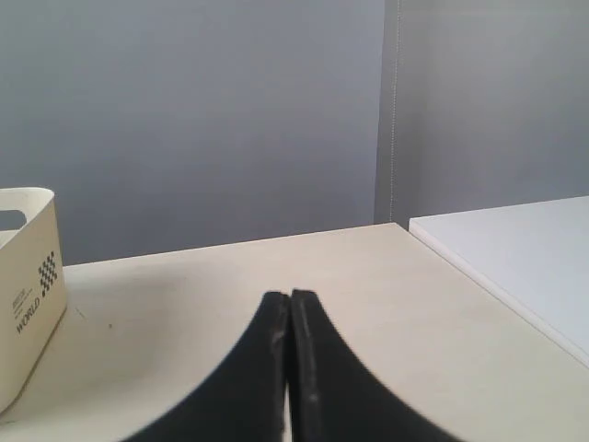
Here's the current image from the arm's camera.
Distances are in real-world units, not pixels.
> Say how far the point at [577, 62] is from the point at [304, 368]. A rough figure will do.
~132 centimetres
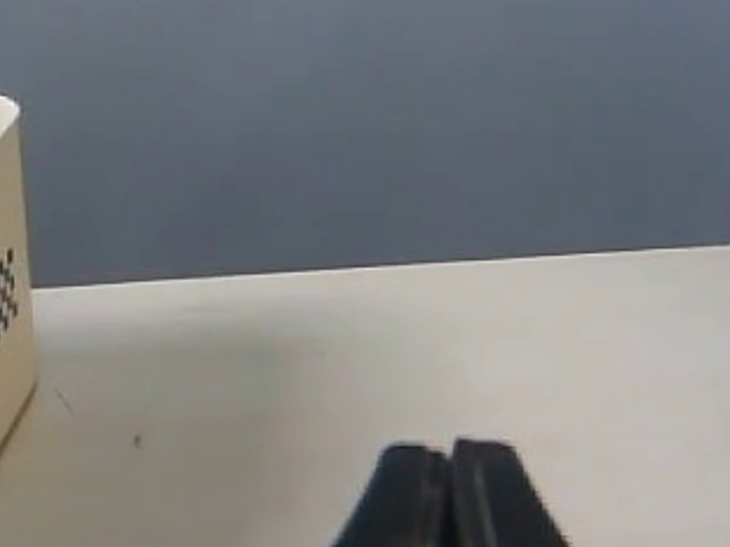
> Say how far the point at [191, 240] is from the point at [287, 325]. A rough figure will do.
~37 centimetres
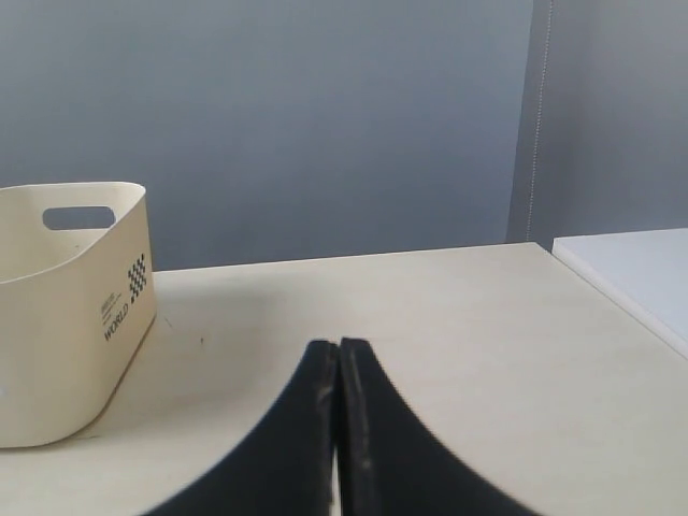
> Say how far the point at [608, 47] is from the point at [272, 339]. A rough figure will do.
~80 centimetres
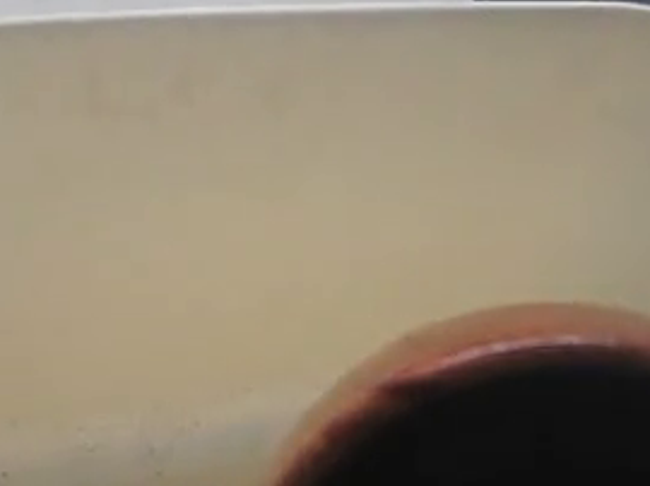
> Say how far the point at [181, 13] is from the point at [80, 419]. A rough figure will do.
~13 centimetres
